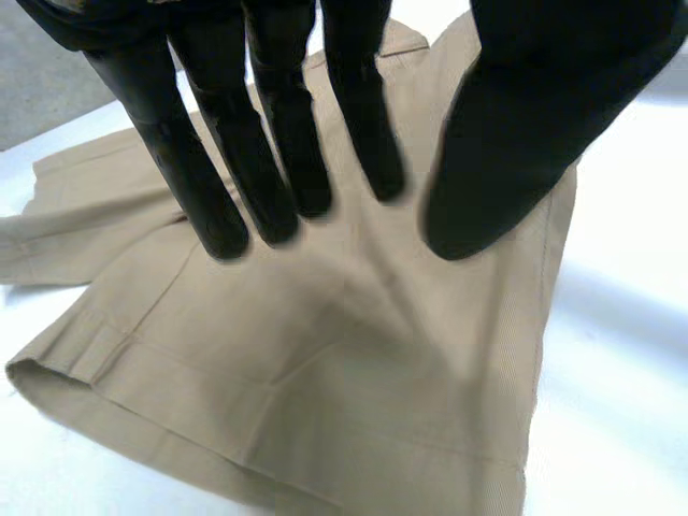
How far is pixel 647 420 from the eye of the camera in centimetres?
22.6

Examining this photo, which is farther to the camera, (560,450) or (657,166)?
(657,166)

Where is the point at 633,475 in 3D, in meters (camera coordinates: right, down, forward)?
(0.147, 0.109, 0.213)

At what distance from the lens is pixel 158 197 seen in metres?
0.41

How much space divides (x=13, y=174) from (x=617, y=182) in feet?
2.30

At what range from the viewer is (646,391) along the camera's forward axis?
0.768ft

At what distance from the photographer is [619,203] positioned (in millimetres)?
311

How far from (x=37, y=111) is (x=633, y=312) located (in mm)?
830

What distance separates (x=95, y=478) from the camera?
25.2 centimetres

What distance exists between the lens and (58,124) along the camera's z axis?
27.09 inches

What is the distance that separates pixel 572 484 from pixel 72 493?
0.921ft

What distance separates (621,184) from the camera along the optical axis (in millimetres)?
322

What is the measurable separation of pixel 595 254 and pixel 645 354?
0.07 metres

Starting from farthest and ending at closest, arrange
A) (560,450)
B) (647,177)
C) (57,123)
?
(57,123) > (647,177) > (560,450)

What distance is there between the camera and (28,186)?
1.713ft

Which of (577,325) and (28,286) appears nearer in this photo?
(577,325)

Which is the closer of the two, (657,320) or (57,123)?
(657,320)

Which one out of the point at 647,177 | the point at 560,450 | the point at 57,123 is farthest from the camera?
the point at 57,123

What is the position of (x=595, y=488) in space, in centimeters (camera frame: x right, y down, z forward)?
(12.7, 11.6, 21.2)

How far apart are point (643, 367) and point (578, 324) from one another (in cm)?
4.0

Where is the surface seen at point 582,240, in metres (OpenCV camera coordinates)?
(0.170, -0.015, 0.300)

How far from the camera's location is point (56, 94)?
0.67 meters

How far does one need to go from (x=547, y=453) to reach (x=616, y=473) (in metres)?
0.03
